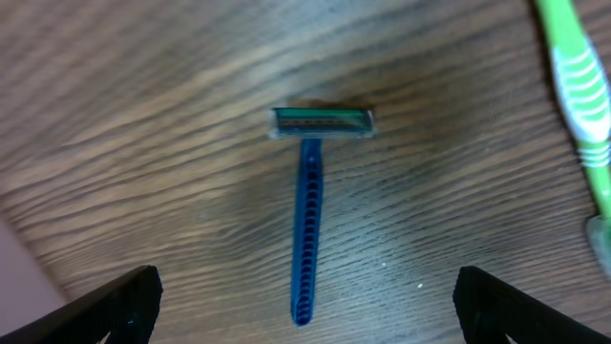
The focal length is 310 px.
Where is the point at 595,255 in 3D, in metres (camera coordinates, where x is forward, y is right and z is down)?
(0.138, 0.131, 0.038)

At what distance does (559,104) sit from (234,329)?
19.5cm

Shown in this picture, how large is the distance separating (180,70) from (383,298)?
0.494 ft

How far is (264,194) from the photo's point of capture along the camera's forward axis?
0.15m

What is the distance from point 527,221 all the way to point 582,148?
3.7cm

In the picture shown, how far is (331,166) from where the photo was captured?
0.14 m

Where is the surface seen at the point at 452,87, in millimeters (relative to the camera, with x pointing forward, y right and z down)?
(125, 61, -34)

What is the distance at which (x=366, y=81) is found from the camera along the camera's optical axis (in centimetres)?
12.9

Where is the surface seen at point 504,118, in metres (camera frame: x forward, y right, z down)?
(0.126, 0.083, -0.021)

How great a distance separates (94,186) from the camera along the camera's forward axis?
6.57 inches

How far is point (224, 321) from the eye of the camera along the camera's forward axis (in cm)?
18.4

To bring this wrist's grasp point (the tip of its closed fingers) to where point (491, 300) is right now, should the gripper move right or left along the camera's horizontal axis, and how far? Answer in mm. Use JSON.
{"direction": "right", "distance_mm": 47}

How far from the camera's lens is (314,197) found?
0.476 ft

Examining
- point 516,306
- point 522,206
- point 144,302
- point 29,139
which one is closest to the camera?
point 516,306

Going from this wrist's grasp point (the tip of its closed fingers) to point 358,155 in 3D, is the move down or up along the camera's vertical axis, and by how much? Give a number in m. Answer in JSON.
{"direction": "up", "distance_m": 0.042}

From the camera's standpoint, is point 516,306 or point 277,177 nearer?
point 516,306

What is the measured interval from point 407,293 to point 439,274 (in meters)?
0.02

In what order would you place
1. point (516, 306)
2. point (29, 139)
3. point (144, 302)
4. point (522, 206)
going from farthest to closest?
1. point (29, 139)
2. point (522, 206)
3. point (144, 302)
4. point (516, 306)

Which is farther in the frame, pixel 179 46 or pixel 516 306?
pixel 179 46

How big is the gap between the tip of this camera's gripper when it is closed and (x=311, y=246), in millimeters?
58

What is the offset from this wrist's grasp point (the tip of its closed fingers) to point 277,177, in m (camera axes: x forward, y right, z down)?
(0.054, -0.012, -0.032)

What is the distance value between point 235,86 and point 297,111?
0.115 feet

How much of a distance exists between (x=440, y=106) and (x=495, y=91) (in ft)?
0.07

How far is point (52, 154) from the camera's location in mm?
164

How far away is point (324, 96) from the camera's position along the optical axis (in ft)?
0.44

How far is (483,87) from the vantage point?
0.12 meters

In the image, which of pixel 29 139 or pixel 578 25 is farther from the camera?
pixel 29 139
